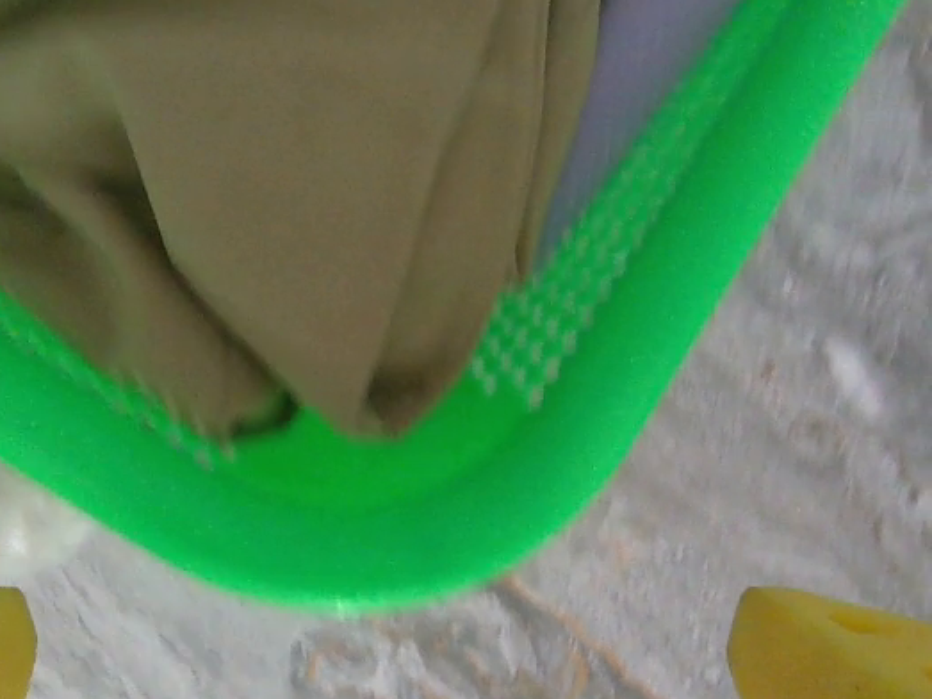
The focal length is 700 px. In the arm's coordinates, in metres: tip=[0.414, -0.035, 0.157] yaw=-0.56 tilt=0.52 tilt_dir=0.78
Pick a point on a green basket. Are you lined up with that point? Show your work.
Green basket: pixel (327, 542)
Where the gripper would land: (351, 557)
Offset right in the image ≈ -0.004 m
Offset up in the image ≈ 0.002 m
Image right, in the arm's axes = (cos(yaw), sin(yaw)) = (cos(-0.56), sin(-0.56)) = (0.847, -0.531)
Image up, in the arm's axes = (-sin(yaw), cos(yaw)) = (0.531, 0.847)
Move = offset right * image right + offset up * image up = -0.004 * (0.847, -0.531) + 0.002 * (0.531, 0.847) = (-0.002, 0.004) m
New position = tip + move = (0.414, -0.035) + (-0.002, 0.004) = (0.412, -0.031) m
Length of the move = sqrt((-0.002)^2 + 0.004^2) = 0.004 m
Lined up (within 0.02 m)? 0.004 < 0.02, so yes
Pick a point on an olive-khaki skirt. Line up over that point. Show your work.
Olive-khaki skirt: pixel (255, 150)
Where the gripper would land: (351, 557)
Offset right in the image ≈ -0.019 m
Offset up in the image ≈ 0.083 m
Image right, in the arm's axes = (cos(yaw), sin(yaw)) = (cos(-0.56), sin(-0.56)) = (0.847, -0.531)
Image up, in the arm's axes = (-sin(yaw), cos(yaw)) = (0.531, 0.847)
Move = offset right * image right + offset up * image up = -0.019 * (0.847, -0.531) + 0.083 * (0.531, 0.847) = (0.028, 0.080) m
New position = tip + move = (0.414, -0.035) + (0.028, 0.080) = (0.442, 0.045) m
Length of the move = sqrt(0.028^2 + 0.080^2) = 0.085 m
Lined up already (within 0.02 m)? 0.085 >= 0.02, so no
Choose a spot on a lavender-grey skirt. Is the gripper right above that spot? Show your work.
Lavender-grey skirt: pixel (674, 25)
Where the gripper would land: (351, 557)
Offset right in the image ≈ 0.084 m
Offset up in the image ≈ 0.124 m
Image right, in the arm's axes = (cos(yaw), sin(yaw)) = (cos(-0.56), sin(-0.56)) = (0.847, -0.531)
Image up, in the arm's axes = (-sin(yaw), cos(yaw)) = (0.531, 0.847)
Move = offset right * image right + offset up * image up = 0.084 * (0.847, -0.531) + 0.124 * (0.531, 0.847) = (0.137, 0.060) m
New position = tip + move = (0.414, -0.035) + (0.137, 0.060) = (0.551, 0.025) m
Length of the move = sqrt(0.137^2 + 0.060^2) = 0.150 m
Lined up (within 0.02 m)? 0.150 >= 0.02, so no
